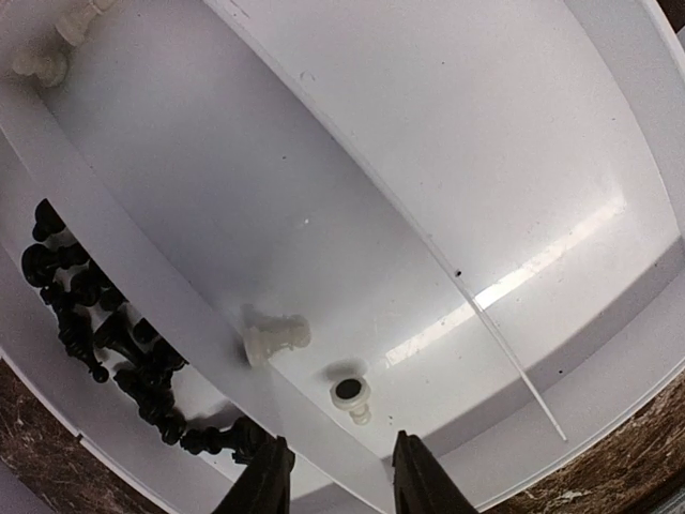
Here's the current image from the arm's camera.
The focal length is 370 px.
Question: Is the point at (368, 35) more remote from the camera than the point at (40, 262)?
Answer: no

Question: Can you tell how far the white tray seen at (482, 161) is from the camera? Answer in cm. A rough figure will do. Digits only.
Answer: 11

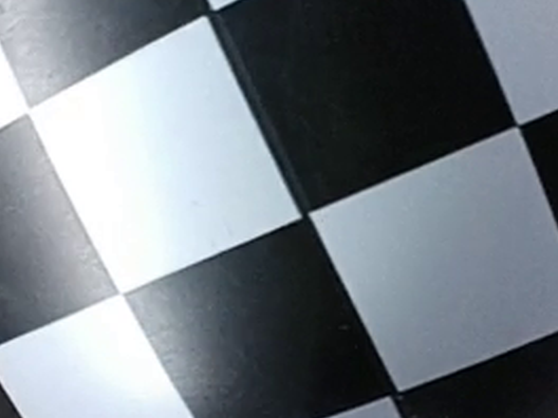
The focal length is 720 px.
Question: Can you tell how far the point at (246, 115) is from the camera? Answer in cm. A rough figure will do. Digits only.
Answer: 10

